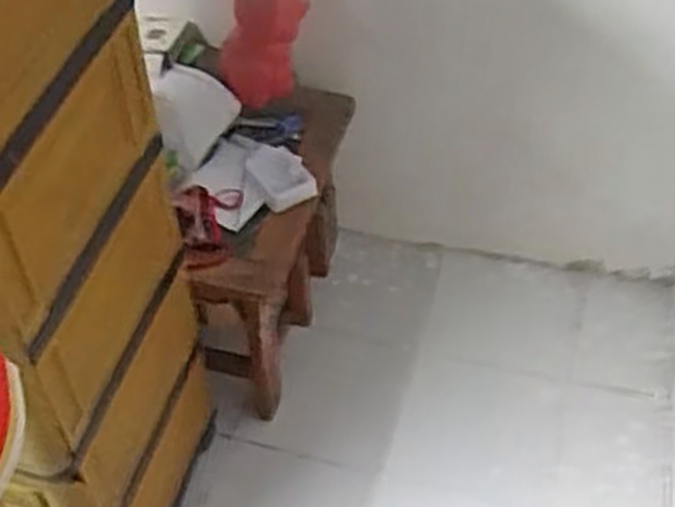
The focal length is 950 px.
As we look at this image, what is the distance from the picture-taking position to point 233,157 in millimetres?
1739

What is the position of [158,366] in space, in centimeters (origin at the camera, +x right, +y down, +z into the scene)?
(-27.6, 17.5, 144.3)

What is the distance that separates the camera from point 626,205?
6.837 feet

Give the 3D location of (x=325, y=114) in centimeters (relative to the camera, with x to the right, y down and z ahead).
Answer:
(-2.4, -26.4, 181.9)

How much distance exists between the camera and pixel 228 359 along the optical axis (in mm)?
1833

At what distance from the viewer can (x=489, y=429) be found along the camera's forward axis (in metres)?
1.88

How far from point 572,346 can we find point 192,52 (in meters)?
0.99

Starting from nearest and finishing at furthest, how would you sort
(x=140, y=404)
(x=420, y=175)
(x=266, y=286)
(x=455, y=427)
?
(x=140, y=404) → (x=266, y=286) → (x=455, y=427) → (x=420, y=175)

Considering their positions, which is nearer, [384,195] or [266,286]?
[266,286]

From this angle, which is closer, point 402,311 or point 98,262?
point 98,262

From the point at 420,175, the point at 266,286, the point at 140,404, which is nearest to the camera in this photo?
the point at 140,404

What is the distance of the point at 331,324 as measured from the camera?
201.6 centimetres

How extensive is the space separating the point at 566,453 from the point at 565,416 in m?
0.09

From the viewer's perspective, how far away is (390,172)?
2105 millimetres

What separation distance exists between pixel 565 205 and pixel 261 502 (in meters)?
0.93

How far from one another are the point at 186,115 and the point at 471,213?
0.73 meters

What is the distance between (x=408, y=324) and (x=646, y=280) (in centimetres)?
53.4

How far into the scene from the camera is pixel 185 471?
173.6 cm

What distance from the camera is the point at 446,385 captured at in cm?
195.7

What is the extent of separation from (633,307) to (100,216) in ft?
4.36

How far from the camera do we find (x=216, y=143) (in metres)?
1.75

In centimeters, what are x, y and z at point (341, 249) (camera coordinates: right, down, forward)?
(0.6, -0.7, 210.8)

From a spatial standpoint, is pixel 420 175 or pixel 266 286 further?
pixel 420 175
